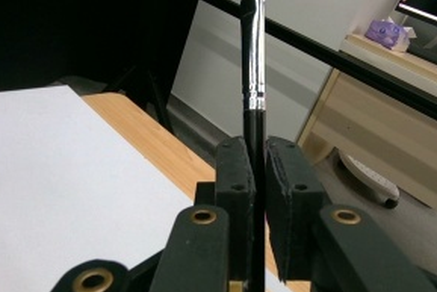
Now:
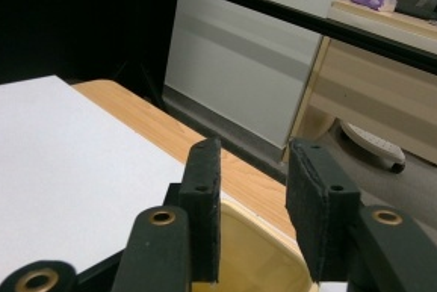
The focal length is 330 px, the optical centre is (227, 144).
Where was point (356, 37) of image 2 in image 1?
[367, 75]
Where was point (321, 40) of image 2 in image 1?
[331, 70]
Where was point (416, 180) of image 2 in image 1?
[408, 218]
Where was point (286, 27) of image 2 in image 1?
[298, 54]
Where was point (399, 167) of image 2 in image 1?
[393, 203]
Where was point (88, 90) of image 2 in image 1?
[99, 103]
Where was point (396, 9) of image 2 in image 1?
[408, 50]
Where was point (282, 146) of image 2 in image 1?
hidden
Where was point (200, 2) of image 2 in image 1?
[216, 17]
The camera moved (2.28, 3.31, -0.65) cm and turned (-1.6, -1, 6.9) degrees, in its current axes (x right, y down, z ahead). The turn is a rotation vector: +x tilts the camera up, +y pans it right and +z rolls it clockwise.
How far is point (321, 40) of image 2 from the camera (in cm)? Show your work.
In image 1: (331, 70)
Lens distortion: small
Without the rotation = (331, 70) rotated by (1.6, 1, -6.9) degrees = (328, 47)
Parallax in x = 328 - 321 = 7 px, too small to triangulate
Estimated depth ≈ 127.9 cm
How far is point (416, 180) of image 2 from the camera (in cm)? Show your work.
In image 1: (408, 218)
Lens distortion: small
Without the rotation = (408, 218) rotated by (1.6, 1, -6.9) degrees = (422, 186)
Parallax in x = 422 - 416 = 6 px, too small to triangulate
Estimated depth ≈ 172.9 cm
